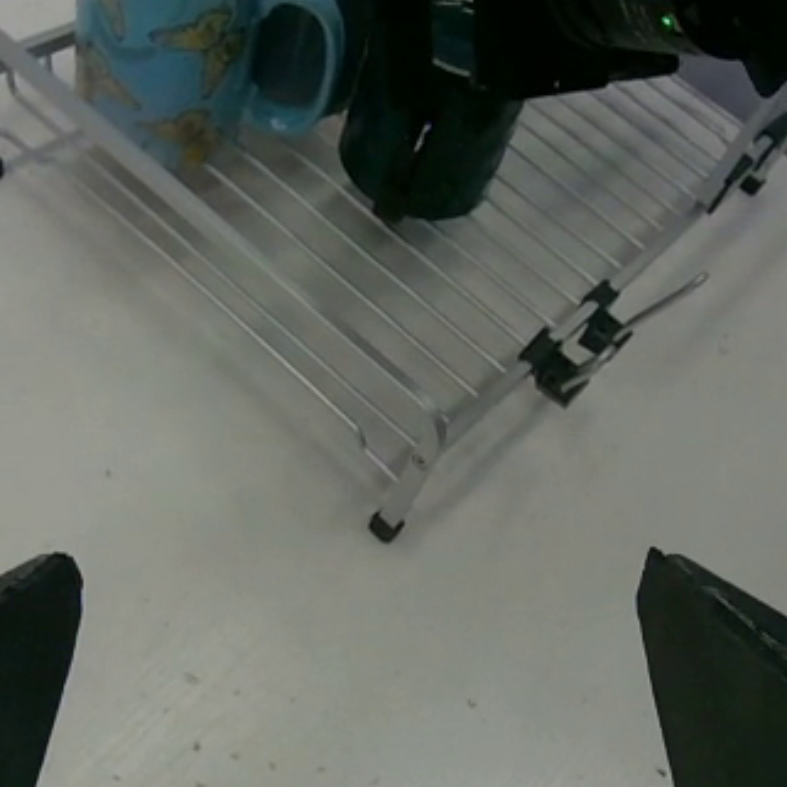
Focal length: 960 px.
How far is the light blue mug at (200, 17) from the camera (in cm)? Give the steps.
Real span ≈ 12.2 cm
Edge pixels: (77, 17), (342, 17)
Apparent span = 342 - 77 = 265 px
Distance = focal length * real span / apparent span = 960 * 12.2 / 265 = 44.2 cm
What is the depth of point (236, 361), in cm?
49.7
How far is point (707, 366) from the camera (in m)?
0.58
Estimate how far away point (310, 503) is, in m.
0.47
